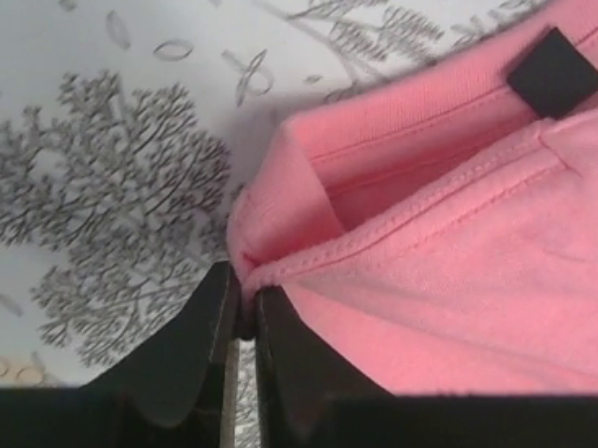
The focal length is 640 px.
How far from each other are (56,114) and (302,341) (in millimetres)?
77

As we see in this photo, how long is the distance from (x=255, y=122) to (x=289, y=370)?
74 millimetres

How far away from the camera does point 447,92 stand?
14.9 centimetres

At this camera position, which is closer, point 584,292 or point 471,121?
point 471,121

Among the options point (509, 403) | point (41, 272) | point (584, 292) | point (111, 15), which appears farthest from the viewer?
point (584, 292)

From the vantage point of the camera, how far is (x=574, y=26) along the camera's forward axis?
0.15m

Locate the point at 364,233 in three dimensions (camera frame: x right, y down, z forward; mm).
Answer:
(15, 2, 149)

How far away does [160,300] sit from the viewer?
16.1cm

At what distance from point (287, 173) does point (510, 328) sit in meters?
0.08

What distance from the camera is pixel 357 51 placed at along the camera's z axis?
5.64 inches

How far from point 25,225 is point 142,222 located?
0.03 m

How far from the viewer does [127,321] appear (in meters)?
0.16

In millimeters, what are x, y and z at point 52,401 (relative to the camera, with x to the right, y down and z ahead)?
(-13, 9, 32)

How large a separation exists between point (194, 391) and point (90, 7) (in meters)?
0.09

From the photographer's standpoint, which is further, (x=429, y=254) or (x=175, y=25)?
(x=429, y=254)

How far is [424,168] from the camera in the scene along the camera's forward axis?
0.16 meters

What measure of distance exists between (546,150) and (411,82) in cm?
3.8

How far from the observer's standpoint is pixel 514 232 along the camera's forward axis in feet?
0.54

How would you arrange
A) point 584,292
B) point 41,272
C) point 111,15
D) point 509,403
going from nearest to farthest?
point 509,403, point 111,15, point 41,272, point 584,292

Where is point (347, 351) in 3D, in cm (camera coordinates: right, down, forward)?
(1.2, 3.3, 16.8)

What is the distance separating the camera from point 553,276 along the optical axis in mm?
174

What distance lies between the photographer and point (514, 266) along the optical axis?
0.17m

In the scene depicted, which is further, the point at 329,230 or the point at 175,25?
the point at 329,230
